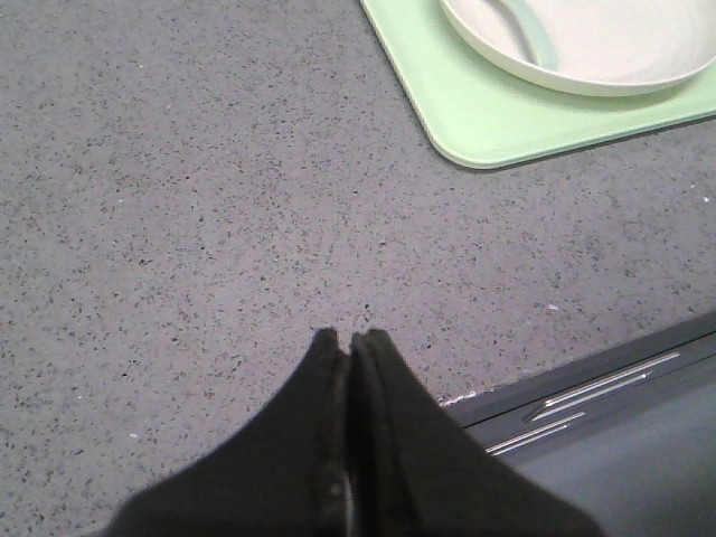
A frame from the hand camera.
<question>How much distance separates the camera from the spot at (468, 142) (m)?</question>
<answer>Roughly 0.361m.</answer>
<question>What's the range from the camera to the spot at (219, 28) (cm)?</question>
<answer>Estimated at 41.1cm.</answer>
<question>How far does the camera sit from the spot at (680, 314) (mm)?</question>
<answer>Around 309mm.</answer>
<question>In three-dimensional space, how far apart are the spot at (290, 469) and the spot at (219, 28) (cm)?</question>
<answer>Roughly 40.3cm.</answer>
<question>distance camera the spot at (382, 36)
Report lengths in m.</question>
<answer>It's 0.402m away.</answer>
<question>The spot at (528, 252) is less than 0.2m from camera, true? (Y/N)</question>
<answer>N</answer>
